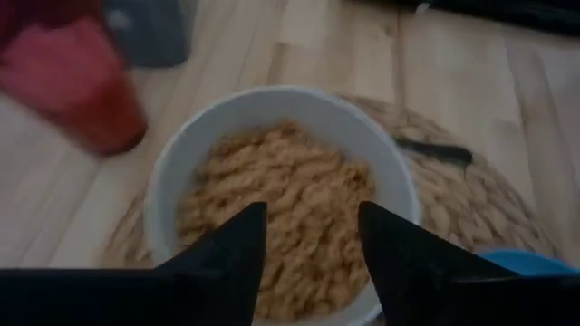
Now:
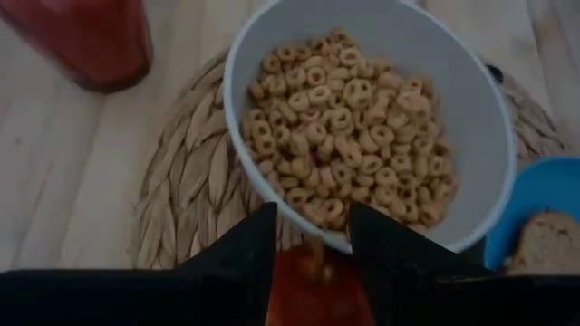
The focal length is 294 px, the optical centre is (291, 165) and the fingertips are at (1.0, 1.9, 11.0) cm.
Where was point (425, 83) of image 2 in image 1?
[361, 170]
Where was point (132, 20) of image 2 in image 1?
[126, 106]
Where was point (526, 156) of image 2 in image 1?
[492, 242]
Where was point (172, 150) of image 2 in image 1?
[139, 212]
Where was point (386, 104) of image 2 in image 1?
[294, 196]
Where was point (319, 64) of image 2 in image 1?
[250, 153]
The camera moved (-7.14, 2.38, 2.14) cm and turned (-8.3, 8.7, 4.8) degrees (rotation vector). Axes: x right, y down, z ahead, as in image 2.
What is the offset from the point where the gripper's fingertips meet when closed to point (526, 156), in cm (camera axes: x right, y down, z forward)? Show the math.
Match in image 1: (492, 242)
Lens distortion: small
With the camera's turn undone = (492, 242) rotated by (8.3, -8.7, -4.8) degrees = (432, 180)
Shift in x = 432 - 526 = -94 px
Pixels from centre = 432 - 291 = 141 px
Depth = (focal length * move right - pixels from centre * move ahead) / shift = (294 * (-7.14) - 141 * 2.14) / (-94) = (-2099.16 - 301.74) / (-94) = -2400.9 / (-94) = 25.5 cm
Right of the camera ≈ 20.7 cm
Down from the camera ≈ -0.9 cm
Offset = (right, down, depth) - fingertips = (20.7, -0.9, 25.5) - (1.0, 1.9, 11.0) = (19.7, -2.8, 14.5) cm
Would the fingertips close on that exact spot? no
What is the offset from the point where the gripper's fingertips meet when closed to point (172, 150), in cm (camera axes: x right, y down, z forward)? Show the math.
Match in image 1: (139, 212)
Lens distortion: small
With the camera's turn undone = (139, 212) rotated by (8.3, -8.7, -4.8) degrees = (84, 187)
Shift in x = 84 - 172 = -88 px
Pixels from centre = 84 - 291 = -207 px
Depth = (focal length * move right - pixels from centre * move ahead) / shift = (294 * (-7.14) - (-207) * 2.14) / (-88) = (-2099.16 - (-442.98)) / (-88) = -1656.18 / (-88) = 18.8 cm
Right of the camera = (x - centre x) * depth / focal length = (172 - 291) * 18.8 / 294 = -7.6 cm
Down from the camera = (y - centre y) * depth / focal length = (150 - 165) * 18.8 / 294 = -1.0 cm
Offset = (right, down, depth) - fingertips = (-7.6, -1.0, 18.8) - (1.0, 1.9, 11.0) = (-8.6, -2.9, 7.8) cm
Would the fingertips close on that exact spot? no
